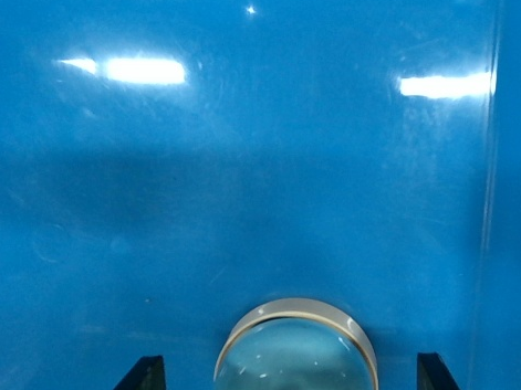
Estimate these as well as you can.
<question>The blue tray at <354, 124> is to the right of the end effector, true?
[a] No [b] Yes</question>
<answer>b</answer>
